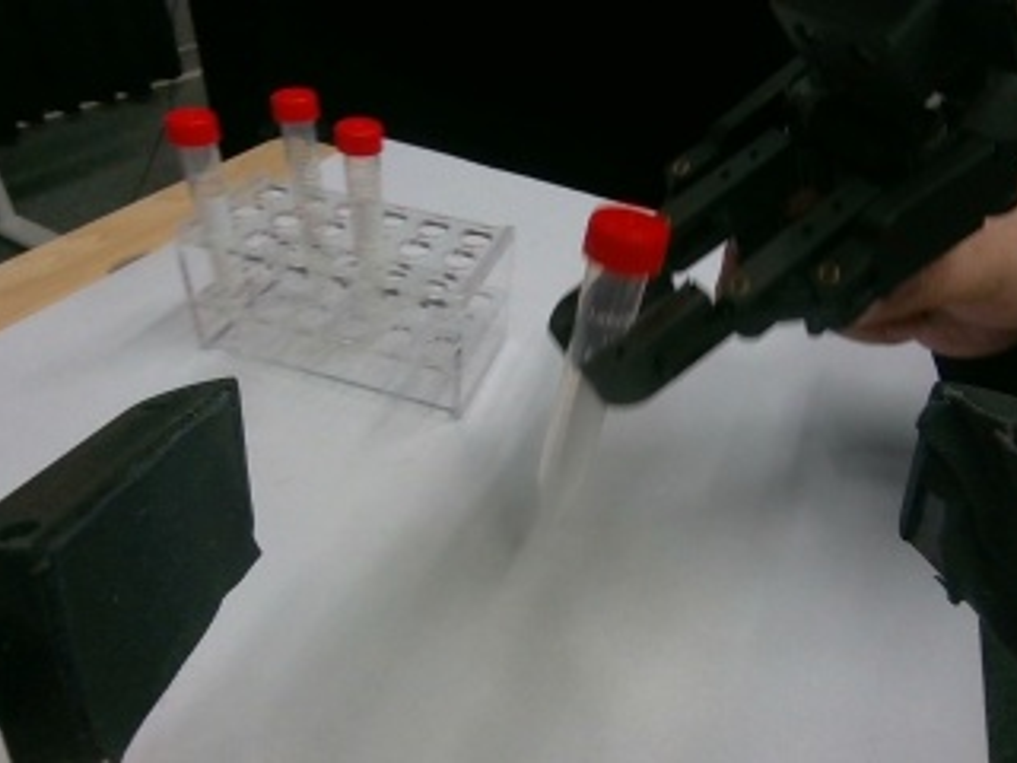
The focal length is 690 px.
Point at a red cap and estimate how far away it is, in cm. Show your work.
Location: (627, 243)
Edges: (590, 231), (667, 250)
Apparent size = √((667 - 590)² + (250 - 231)²) = 79 px
Real size ≈ 2.0 cm
Distance = focal length × real size / apparent size = 690 × 2.0 / 79 = 17.5 cm
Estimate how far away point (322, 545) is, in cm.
29.1
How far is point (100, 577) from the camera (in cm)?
6.3
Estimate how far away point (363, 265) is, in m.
0.334
